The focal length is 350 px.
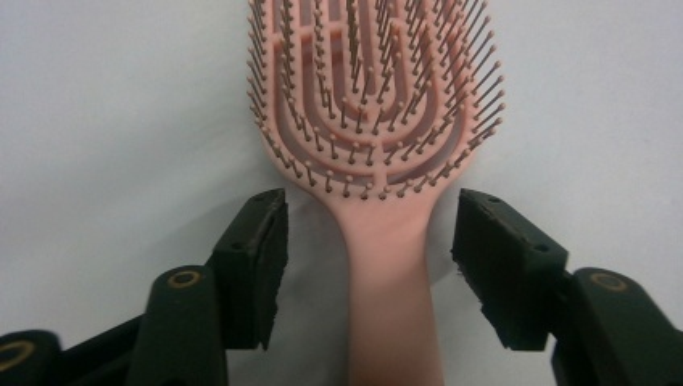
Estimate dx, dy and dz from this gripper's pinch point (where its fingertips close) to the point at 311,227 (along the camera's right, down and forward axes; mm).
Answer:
(-20, 4, 4)

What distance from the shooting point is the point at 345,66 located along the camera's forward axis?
95mm

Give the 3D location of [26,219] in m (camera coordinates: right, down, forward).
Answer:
(-0.108, 0.009, 0.119)

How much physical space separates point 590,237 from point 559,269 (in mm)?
65

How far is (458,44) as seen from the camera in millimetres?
97

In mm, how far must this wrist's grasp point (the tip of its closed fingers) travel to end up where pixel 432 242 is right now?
22

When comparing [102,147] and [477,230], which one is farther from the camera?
[102,147]

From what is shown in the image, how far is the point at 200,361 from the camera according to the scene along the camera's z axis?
0.05 m

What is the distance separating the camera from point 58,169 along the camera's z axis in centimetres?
12.1

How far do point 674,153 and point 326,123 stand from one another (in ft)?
0.40

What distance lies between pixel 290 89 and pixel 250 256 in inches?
1.93

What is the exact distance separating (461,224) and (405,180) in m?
0.02

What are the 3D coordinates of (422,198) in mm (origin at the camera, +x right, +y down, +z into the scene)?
(21, 1, 89)

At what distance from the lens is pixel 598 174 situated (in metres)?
0.12

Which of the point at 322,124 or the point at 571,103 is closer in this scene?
the point at 322,124

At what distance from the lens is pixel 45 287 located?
115 mm

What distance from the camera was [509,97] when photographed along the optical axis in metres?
0.12

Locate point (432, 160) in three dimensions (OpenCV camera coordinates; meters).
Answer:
(0.024, -0.009, 0.094)

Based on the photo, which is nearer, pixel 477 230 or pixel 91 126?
pixel 477 230

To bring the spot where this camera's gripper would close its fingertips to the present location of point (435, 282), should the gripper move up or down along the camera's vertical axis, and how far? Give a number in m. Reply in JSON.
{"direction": "down", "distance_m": 0.022}

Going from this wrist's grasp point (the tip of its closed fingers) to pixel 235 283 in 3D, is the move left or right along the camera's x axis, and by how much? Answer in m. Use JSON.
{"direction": "left", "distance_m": 0.030}

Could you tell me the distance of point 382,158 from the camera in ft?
0.30

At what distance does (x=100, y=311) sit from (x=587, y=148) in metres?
0.17

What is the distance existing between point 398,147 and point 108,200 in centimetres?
10.0

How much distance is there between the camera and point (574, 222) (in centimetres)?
11.6
